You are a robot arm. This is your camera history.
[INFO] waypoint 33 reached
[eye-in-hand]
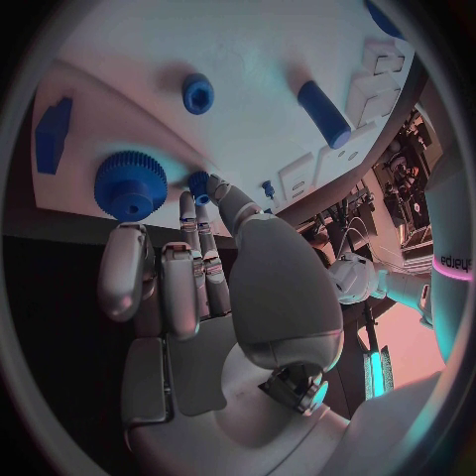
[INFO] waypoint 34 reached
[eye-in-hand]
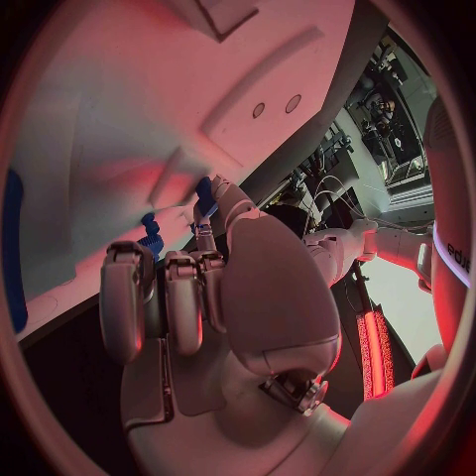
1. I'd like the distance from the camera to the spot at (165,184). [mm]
91
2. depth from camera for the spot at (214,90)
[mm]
60
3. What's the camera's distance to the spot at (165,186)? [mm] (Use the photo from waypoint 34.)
92
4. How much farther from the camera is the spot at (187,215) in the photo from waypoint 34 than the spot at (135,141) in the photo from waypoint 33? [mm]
107
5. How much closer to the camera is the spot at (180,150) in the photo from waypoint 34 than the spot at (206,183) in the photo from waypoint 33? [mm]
37
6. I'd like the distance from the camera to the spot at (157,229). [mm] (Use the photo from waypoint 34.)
117
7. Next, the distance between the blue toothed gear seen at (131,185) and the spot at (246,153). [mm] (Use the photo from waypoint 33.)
98
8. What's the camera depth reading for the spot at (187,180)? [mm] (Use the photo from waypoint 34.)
109
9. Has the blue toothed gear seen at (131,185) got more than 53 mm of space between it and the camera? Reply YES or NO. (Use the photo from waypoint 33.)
YES.
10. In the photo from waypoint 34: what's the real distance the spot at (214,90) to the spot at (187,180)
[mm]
64
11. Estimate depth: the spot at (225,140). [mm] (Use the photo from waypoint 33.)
92
